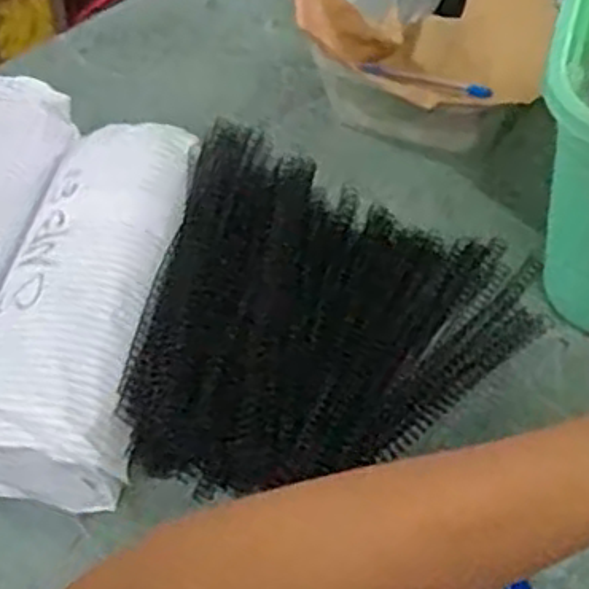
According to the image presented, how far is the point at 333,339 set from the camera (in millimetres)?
605

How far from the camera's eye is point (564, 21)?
0.539 metres

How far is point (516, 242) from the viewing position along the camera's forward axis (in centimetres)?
67.7

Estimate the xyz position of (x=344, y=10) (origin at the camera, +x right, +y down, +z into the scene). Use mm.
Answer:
(38, -215, 733)

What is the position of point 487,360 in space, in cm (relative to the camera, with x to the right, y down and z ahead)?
(12.5, 4.3, 61.8)

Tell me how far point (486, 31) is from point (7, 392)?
1.366 feet

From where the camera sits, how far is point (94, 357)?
56.2 centimetres

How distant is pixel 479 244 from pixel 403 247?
0.187 feet

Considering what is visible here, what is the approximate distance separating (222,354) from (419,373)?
12.6cm

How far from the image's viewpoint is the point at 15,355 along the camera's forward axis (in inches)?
22.38

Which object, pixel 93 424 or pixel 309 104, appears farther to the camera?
pixel 309 104

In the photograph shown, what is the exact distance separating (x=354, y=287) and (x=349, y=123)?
0.170 m

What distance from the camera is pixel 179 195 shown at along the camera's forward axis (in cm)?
62.7

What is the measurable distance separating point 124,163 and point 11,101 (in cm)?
12.2

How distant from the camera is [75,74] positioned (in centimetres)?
82.9

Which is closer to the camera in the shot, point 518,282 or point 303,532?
point 303,532

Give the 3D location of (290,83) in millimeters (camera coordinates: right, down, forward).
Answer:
(-3, -180, 823)

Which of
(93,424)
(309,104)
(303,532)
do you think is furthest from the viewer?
(309,104)

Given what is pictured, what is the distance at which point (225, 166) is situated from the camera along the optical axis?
63.6 cm

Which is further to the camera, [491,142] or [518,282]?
[491,142]

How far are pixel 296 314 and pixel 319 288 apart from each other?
0.027m

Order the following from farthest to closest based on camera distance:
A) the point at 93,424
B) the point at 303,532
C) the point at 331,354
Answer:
the point at 331,354 → the point at 93,424 → the point at 303,532

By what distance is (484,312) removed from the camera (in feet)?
2.093
